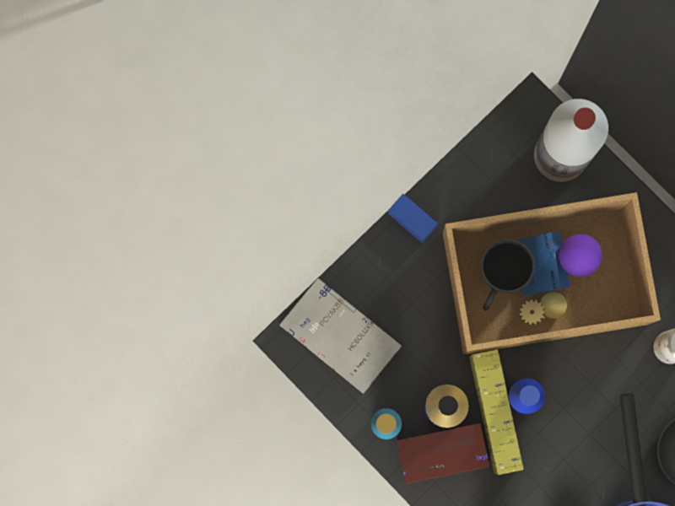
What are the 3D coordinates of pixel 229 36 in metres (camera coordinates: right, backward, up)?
(-0.225, -3.220, 0.453)

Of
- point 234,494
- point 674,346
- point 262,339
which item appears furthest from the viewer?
point 234,494

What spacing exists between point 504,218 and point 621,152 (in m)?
0.863

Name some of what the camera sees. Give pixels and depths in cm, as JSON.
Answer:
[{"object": "gear", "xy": [537, 314], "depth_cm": 243.7}, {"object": "box", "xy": [546, 264], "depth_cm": 243.5}]

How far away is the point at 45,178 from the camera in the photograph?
3200mm

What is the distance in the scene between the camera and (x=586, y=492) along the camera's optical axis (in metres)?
2.450

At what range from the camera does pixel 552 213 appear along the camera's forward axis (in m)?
2.405

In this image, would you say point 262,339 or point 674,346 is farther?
point 262,339

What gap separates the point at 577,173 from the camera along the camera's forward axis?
2.447 metres

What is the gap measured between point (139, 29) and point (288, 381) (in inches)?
31.55

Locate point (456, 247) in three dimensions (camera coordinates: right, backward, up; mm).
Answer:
(194, -2497, 9)

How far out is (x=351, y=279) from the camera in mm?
2500

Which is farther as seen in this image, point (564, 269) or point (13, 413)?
point (13, 413)

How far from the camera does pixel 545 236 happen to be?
243.5 cm

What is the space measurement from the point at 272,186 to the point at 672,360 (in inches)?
42.20

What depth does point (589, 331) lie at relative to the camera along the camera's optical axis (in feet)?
7.801

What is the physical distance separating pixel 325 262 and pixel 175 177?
0.358m

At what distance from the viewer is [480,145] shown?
8.259 feet
